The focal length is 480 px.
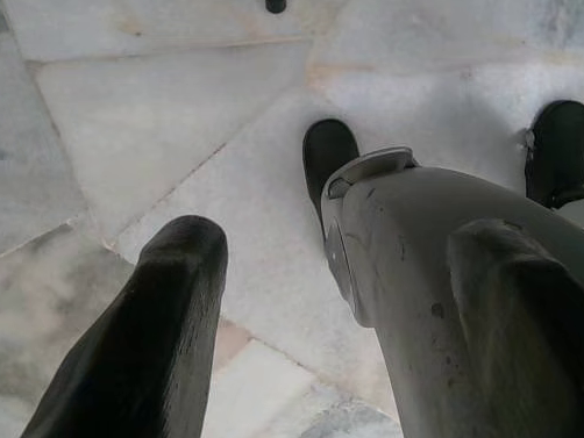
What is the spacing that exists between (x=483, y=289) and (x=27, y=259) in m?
0.65

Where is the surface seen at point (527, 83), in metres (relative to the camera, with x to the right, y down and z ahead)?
(0.287, -0.166, 0.565)

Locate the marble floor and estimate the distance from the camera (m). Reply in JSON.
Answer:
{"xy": [126, 122], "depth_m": 0.578}

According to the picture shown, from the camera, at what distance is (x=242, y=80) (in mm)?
567

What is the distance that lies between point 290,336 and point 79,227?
1.002 feet

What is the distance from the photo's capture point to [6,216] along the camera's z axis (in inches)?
23.84

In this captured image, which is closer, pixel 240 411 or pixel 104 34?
pixel 104 34

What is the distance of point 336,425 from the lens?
0.67m

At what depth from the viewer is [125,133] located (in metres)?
0.58

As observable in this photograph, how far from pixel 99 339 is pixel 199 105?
0.54 meters

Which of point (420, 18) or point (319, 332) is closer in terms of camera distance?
point (420, 18)

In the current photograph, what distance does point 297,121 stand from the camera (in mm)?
577

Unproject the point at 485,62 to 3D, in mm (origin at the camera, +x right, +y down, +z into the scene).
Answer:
(234, -189, 560)

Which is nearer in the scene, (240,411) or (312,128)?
(312,128)

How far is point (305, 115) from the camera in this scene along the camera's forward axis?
0.58 metres

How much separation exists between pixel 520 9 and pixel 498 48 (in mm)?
49

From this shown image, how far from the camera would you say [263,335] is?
63.3 cm

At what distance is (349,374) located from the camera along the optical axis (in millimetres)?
643
